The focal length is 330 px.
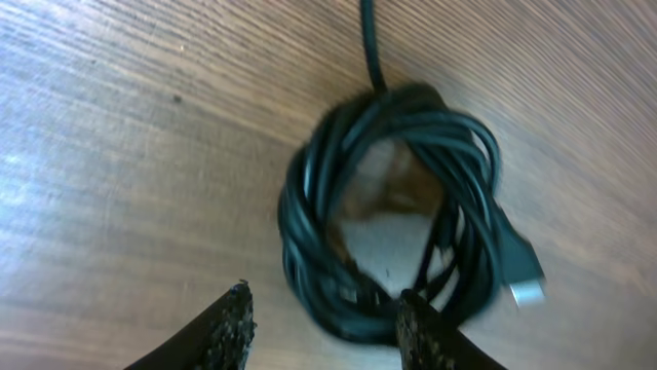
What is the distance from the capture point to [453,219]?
180 mm

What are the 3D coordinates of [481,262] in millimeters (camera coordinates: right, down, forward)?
(76, 38, 166)

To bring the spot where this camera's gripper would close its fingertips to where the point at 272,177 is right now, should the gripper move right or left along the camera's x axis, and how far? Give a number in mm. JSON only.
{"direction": "left", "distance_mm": 26}

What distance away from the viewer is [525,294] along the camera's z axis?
169mm

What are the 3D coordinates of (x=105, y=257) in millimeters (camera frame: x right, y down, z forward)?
(-104, 33, 153)

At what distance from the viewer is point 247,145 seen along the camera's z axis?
0.149 m

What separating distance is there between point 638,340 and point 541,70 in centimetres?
34.1

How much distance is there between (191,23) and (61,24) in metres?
0.043

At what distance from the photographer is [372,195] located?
178mm

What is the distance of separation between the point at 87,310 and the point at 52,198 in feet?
0.203

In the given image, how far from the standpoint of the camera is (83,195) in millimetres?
140

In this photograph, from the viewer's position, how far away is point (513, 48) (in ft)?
0.538

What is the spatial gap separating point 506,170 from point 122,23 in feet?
0.660

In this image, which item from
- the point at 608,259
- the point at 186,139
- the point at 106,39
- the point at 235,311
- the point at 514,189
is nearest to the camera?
the point at 235,311

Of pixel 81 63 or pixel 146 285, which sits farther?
pixel 146 285

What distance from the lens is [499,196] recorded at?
7.99 inches

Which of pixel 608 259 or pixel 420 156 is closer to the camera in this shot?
pixel 420 156

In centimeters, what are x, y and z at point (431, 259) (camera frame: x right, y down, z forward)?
(6.2, 4.5, 20.2)

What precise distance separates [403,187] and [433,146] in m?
0.034

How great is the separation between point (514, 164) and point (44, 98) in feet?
0.749

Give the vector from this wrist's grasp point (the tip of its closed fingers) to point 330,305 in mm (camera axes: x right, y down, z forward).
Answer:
(1, 17, 45)

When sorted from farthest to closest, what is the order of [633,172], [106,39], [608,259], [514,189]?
[608,259]
[633,172]
[514,189]
[106,39]

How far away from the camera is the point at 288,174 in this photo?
0.132m

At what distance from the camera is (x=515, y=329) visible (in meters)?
0.269

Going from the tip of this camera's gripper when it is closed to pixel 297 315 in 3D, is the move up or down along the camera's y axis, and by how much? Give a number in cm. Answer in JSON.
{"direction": "down", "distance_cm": 4.3}

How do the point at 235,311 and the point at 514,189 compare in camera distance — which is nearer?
the point at 235,311

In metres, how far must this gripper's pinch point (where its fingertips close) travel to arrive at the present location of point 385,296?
0.063
